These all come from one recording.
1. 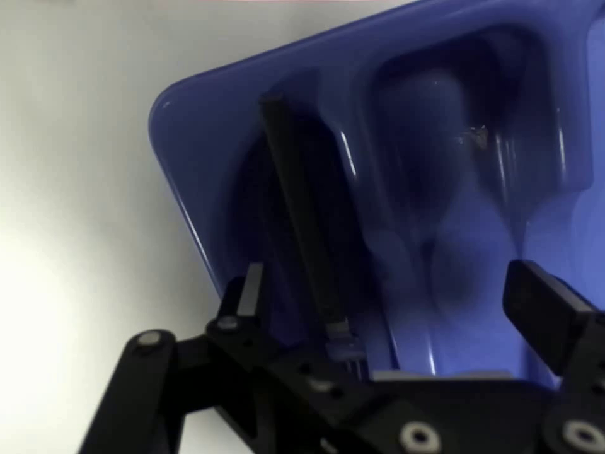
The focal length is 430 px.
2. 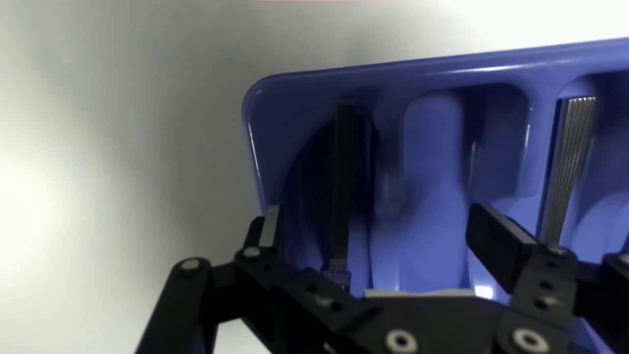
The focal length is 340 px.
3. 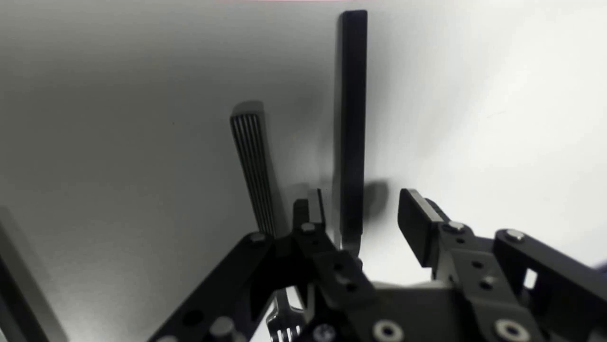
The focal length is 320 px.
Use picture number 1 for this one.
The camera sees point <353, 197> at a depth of 166 millimetres.
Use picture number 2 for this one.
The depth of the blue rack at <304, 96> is 158 millimetres.
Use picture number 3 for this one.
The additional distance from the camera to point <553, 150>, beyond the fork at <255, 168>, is 27 millimetres.
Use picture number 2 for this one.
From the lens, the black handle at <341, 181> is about 177 millimetres away.
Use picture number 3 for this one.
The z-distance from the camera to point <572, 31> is 158 millimetres.
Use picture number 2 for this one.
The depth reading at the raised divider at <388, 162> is 175 millimetres.
